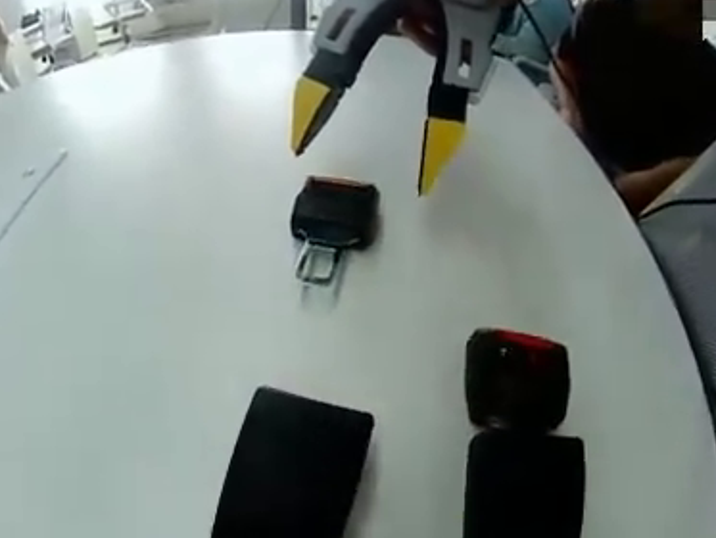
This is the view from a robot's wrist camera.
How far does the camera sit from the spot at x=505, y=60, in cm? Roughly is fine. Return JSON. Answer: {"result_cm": 63}
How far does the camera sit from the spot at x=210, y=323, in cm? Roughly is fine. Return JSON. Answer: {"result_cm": 20}
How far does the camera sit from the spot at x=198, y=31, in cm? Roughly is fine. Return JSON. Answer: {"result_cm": 271}
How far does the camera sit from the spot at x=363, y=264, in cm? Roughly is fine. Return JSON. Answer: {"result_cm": 24}
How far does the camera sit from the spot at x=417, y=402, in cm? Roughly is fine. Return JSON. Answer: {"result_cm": 18}
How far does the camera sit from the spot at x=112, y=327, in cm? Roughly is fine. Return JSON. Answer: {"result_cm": 19}
